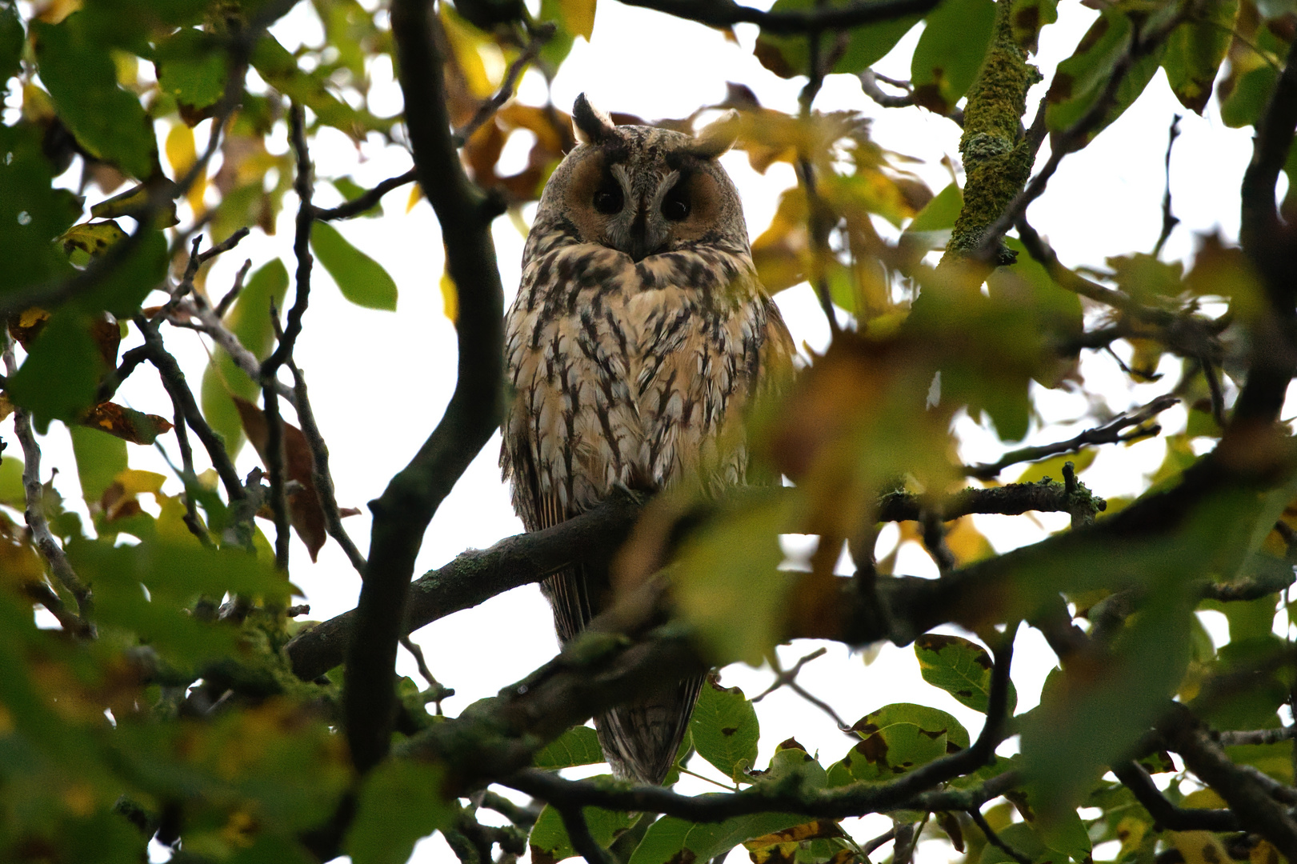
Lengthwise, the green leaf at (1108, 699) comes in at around 125 millimeters.
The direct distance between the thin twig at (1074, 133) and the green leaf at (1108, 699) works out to 317 millimeters.
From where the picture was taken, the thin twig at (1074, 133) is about 842 millimeters away.
